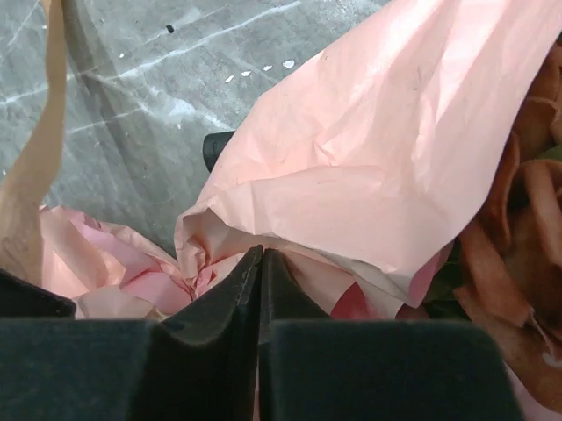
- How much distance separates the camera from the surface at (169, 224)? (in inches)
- 7.8 inches
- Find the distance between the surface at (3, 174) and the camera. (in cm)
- 25.0 centimeters
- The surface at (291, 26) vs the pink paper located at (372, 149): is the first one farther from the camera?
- yes
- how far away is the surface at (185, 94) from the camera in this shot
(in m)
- 0.184 meters
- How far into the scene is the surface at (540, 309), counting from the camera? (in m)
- 0.092 meters
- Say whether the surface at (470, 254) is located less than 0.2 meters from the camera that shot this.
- yes
